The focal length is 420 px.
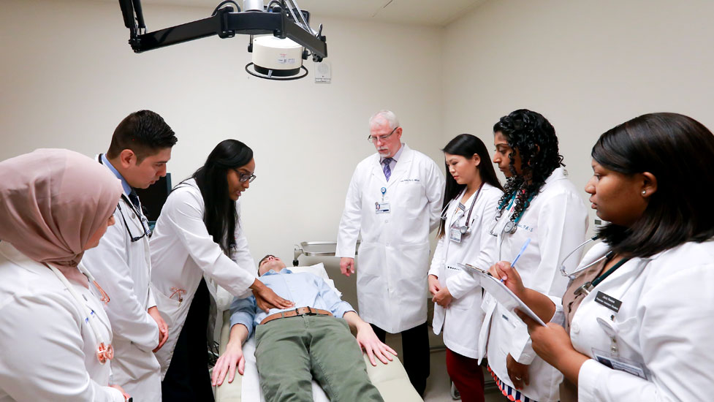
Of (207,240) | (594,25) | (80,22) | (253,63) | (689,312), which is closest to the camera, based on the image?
(689,312)

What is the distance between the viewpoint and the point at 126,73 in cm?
300

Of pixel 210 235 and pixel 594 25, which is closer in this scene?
pixel 210 235

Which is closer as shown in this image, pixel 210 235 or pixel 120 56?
pixel 210 235

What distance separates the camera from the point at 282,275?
232 cm

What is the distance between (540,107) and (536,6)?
0.63 metres

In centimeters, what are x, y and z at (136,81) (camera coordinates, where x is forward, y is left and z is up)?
(302, 161, 87)

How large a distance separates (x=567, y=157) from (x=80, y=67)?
326 cm

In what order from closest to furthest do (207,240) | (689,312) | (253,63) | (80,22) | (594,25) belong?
(689,312), (253,63), (207,240), (594,25), (80,22)

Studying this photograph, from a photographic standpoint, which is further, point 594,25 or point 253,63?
point 594,25

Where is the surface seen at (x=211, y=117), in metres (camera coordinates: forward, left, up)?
(3.18, 1.11, 0.64)

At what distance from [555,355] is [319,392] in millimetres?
949

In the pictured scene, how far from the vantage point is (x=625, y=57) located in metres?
2.02

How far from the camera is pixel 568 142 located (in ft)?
7.79

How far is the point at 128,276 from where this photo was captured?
1.39m

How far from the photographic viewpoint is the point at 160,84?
3066 mm

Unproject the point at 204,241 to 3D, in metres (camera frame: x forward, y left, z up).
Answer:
(1.80, 0.66, -0.18)

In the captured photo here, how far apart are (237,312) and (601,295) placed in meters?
1.63

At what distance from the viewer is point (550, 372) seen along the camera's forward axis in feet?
4.68

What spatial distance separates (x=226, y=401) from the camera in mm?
1481

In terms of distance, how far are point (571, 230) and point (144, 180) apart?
1527mm

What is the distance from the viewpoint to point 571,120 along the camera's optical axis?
234cm

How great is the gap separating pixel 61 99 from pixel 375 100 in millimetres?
2301
